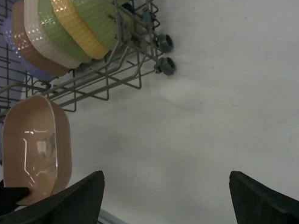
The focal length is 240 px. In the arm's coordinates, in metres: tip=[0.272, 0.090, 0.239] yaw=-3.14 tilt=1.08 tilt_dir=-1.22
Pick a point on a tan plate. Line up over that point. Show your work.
Tan plate: pixel (36, 150)
Where the gripper would land: (256, 173)
Gap right in the picture ≈ -0.275 m
Gap up in the picture ≈ 0.037 m
Picture right, in the arm's axes = (cos(yaw), sin(yaw)) = (cos(-3.14), sin(-3.14)) = (-1.000, -0.002)
Picture up, in the arm's axes = (-sin(yaw), cos(yaw)) = (0.002, -1.000)
Move = gap right × picture right + gap up × picture up = -0.275 × (-1.000, -0.002) + 0.037 × (0.002, -1.000) = (0.275, -0.036) m
Goal = tip + move = (0.272, 0.090) + (0.275, -0.036) = (0.547, 0.054) m
Length of the move = √(0.275² + (-0.036)²) = 0.277 m
Lined up before the move (within 0.02 m)? 0.277 ≥ 0.02, so no
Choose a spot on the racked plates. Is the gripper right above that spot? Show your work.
Racked plates: pixel (63, 23)
Where the gripper would land: (256, 173)
Gap right in the picture ≈ -0.264 m
Gap up in the picture ≈ 0.254 m
Picture right, in the arm's axes = (cos(yaw), sin(yaw)) = (cos(-3.14), sin(-3.14)) = (-1.000, -0.002)
Picture up, in the arm's axes = (-sin(yaw), cos(yaw)) = (0.002, -1.000)
Move = gap right × picture right + gap up × picture up = -0.264 × (-1.000, -0.002) + 0.254 × (0.002, -1.000) = (0.265, -0.253) m
Goal = tip + move = (0.272, 0.090) + (0.265, -0.253) = (0.537, -0.163) m
Length of the move = √(0.265² + (-0.253)²) = 0.366 m
Lined up (within 0.02 m)? 0.366 ≥ 0.02, so no
